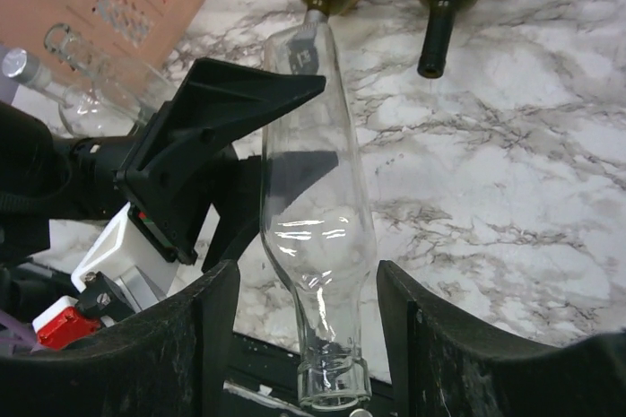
Pushing the bottle located at (92, 120) leftward: does that bring it nearer the image centre? Answer in JSON. -> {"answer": "no"}
Imagine wiping the image blank with a sideways stroke beginning at the left border. Does the silver cap located at (21, 63) vanish ahead of the centre point? Answer in JSON. -> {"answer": "yes"}
Which side of the gripper, left or right, faces away from the bottle located at (92, 120) in the camera image? Answer in JSON. -> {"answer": "right"}
Should the operator aim the camera further left or right to frame the silver cap located at (21, 63) in the middle? Answer in JSON. -> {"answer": "left"}
